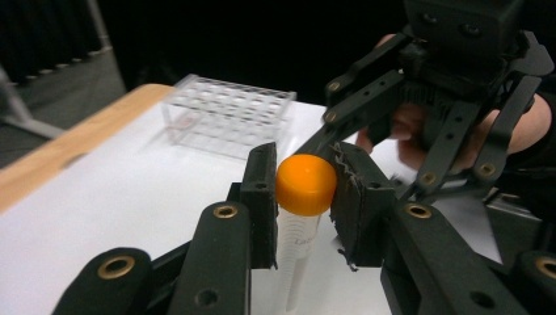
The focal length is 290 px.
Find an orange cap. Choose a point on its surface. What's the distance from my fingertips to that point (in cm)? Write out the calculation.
Where the fingertips would meet: at (302, 176), depth ≈ 11.4 cm
Orange cap: at (306, 176), depth ≈ 9.1 cm
Forward = object depth − fingertip depth = 9.1 − 11.4 = -2.3 cm
Right of the fingertips ≈ -0.1 cm
Down from the fingertips ≈ -0.2 cm
Total distance = √(forward² + right² + down²) = √((-2.3)² + (-0.1)² + (-0.2)²) = 2.3 cm
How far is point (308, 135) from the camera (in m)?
0.431
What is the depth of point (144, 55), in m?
1.346
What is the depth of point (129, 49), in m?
1.301
